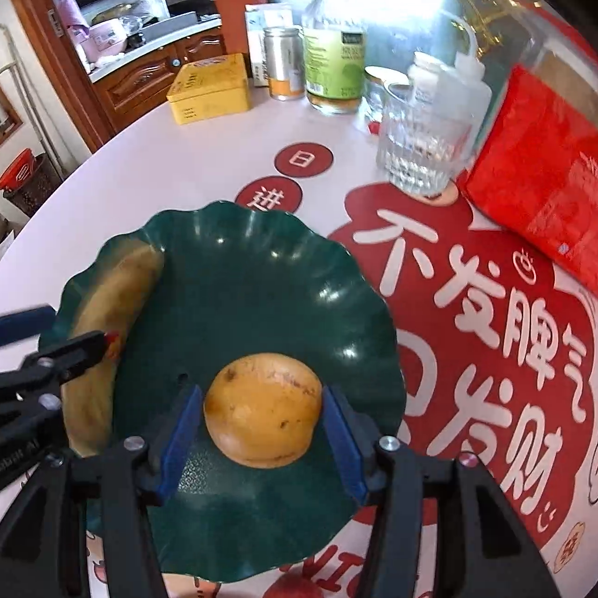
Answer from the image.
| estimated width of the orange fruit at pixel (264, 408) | 0.047m |
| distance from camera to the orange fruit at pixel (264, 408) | 0.104m |
